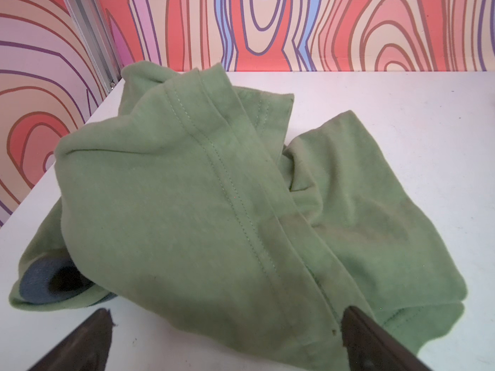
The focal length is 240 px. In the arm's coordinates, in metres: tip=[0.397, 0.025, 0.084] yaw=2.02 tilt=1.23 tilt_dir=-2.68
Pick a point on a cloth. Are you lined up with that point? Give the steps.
Cloth: at (197, 199)
Going straight down, the gripper lands at: (229, 361)
Offset right in the image ≈ -0.015 m
Offset up in the image ≈ 0.064 m
Image right, in the arm's axes = (cos(yaw), sin(yaw)) = (cos(2.02), sin(2.02)) = (-0.434, 0.901)
Image up, in the arm's axes = (-sin(yaw), cos(yaw)) = (-0.901, -0.434)
Move = offset right * image right + offset up * image up = -0.015 * (-0.434, 0.901) + 0.064 * (-0.901, -0.434) = (-0.051, -0.041) m
Goal = tip + move = (0.397, 0.025) + (-0.051, -0.041) = (0.346, -0.016) m
Length of the move = sqrt((-0.051)^2 + (-0.041)^2) = 0.065 m
Lined up (within 0.02 m)? 0.065 >= 0.02, so no
